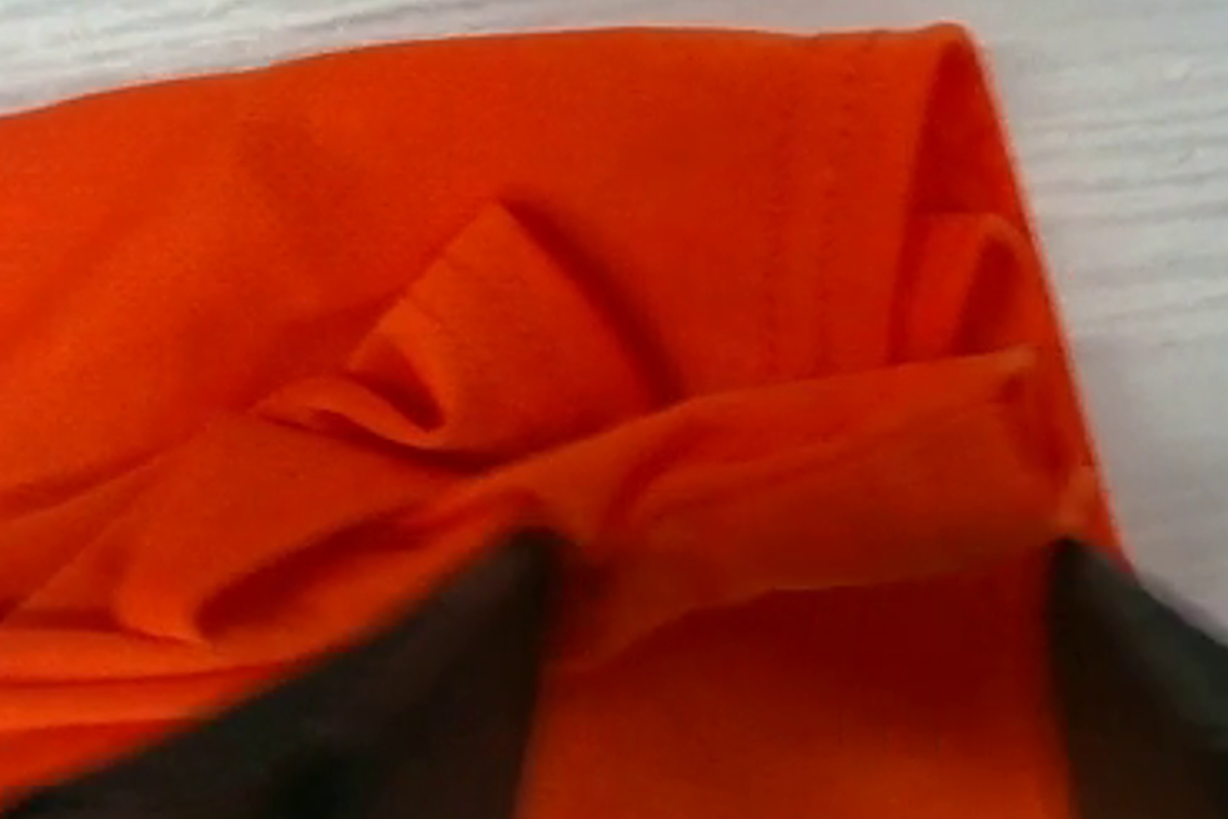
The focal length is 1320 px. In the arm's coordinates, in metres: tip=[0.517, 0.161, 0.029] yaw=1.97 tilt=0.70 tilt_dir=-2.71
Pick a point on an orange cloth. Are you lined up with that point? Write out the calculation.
Orange cloth: at (141, 387)
Spot straight below the gripper: (790, 564)
Gap right in the image ≈ -0.079 m
Gap up in the image ≈ 0.019 m
Image right, in the arm's axes = (cos(yaw), sin(yaw)) = (cos(1.97), sin(1.97)) = (-0.389, 0.921)
Image up, in the arm's axes = (-sin(yaw), cos(yaw)) = (-0.921, -0.389)
Move = gap right × image right + gap up × image up = -0.079 × (-0.389, 0.921) + 0.019 × (-0.921, -0.389) = (0.013, -0.080) m
New position = tip + move = (0.517, 0.161) + (0.013, -0.080) = (0.530, 0.081) m
Distance to move = √(0.013² + (-0.080)²) = 0.081 m
Lined up (within 0.02 m)? 0.081 ≥ 0.02, so no
